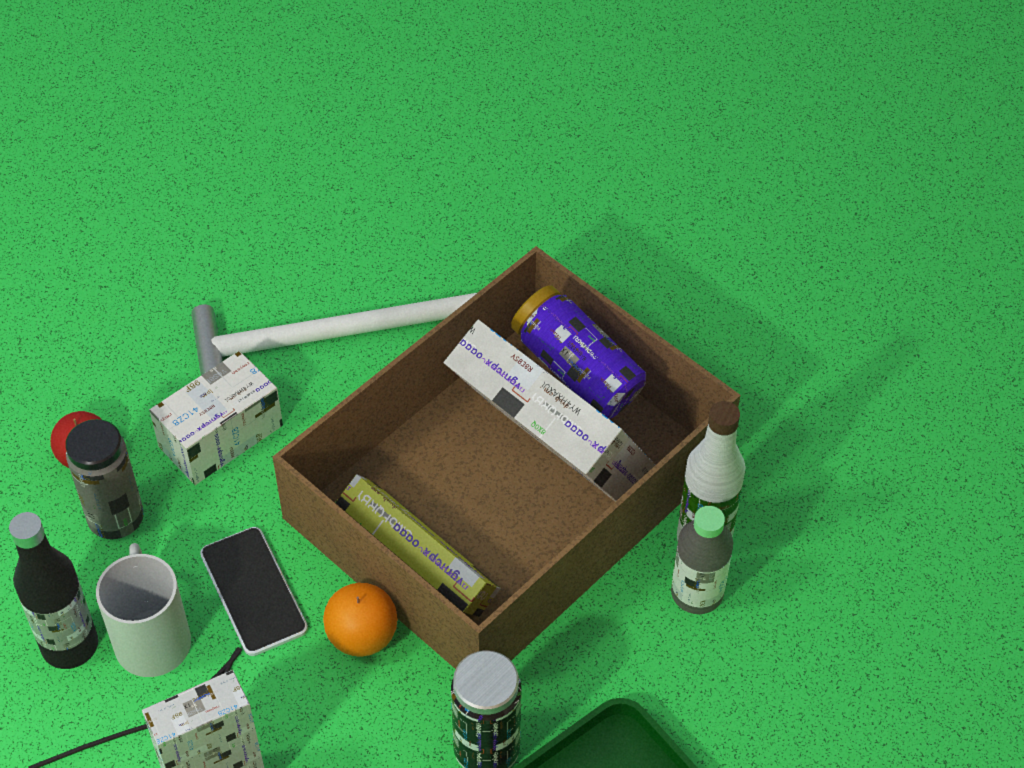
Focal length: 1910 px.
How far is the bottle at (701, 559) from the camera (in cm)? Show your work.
Actual size ≈ 5.5 cm
Endpoints: (676, 555), (729, 564)
Size in pixels = sqrt((729 - 676)^2 + (564 - 555)^2) = 54 px
Distance from the camera = focal length * actual size / size in pixels = 1910 * 5.5 / 54 = 194.5 cm
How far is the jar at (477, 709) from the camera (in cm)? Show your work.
Actual size ≈ 6.4 cm
Endpoints: (452, 709), (520, 709)
Size in pixels = 520 - 452 = 68 px
Distance from the camera = focal length * actual size / size in pixels = 1910 * 6.4 / 68 = 179.8 cm
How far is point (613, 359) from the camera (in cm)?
203.6
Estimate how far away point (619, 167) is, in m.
2.390
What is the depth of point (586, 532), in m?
1.930
